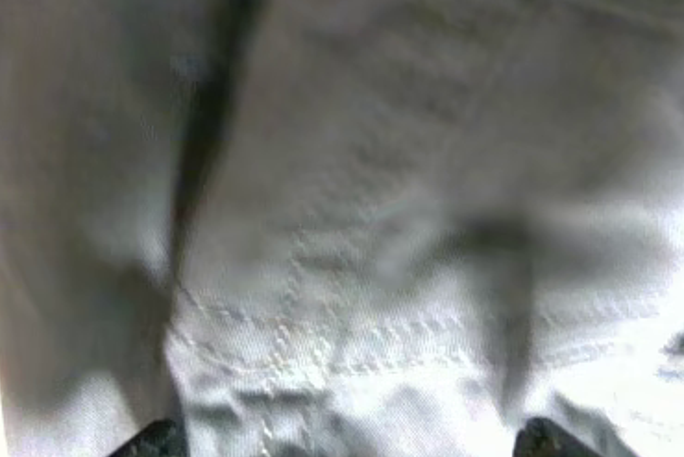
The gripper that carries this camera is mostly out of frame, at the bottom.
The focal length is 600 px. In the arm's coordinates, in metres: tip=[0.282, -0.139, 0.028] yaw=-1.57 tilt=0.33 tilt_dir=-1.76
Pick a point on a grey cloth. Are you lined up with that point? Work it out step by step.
Grey cloth: at (559, 209)
Spot straight below the gripper: (306, 352)
Offset right in the picture ≈ 0.050 m
Offset up in the picture ≈ 0.024 m
Picture right, in the arm's axes = (cos(yaw), sin(yaw)) = (cos(-1.57), sin(-1.57)) = (0.001, -1.000)
Picture up, in the arm's axes = (-sin(yaw), cos(yaw)) = (1.000, 0.001)
Move = offset right × picture right + offset up × picture up = 0.050 × (0.001, -1.000) + 0.024 × (1.000, 0.001) = (0.024, -0.050) m
Goal = tip + move = (0.282, -0.139) + (0.024, -0.050) = (0.306, -0.189) m
Distance to move = √(0.024² + (-0.050)²) = 0.055 m
Lined up (within 0.02 m)? 0.055 ≥ 0.02, so no
